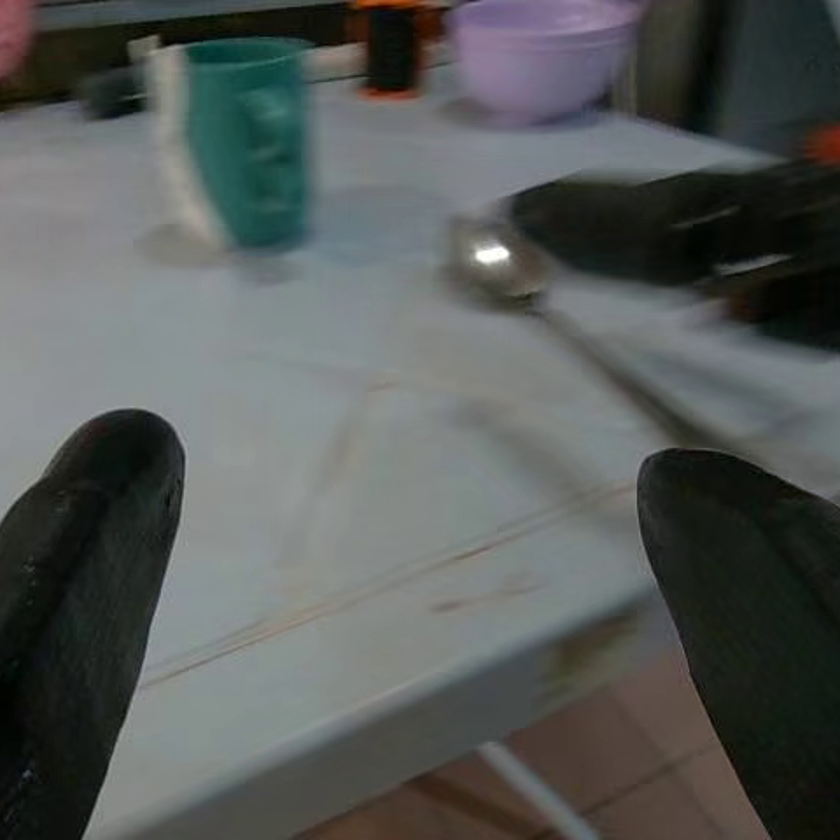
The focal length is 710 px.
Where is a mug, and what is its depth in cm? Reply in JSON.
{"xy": [230, 97], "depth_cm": 31.5}
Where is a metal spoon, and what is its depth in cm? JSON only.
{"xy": [499, 263], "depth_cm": 31.7}
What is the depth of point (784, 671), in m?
0.068
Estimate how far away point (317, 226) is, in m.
0.407
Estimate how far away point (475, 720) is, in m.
0.191
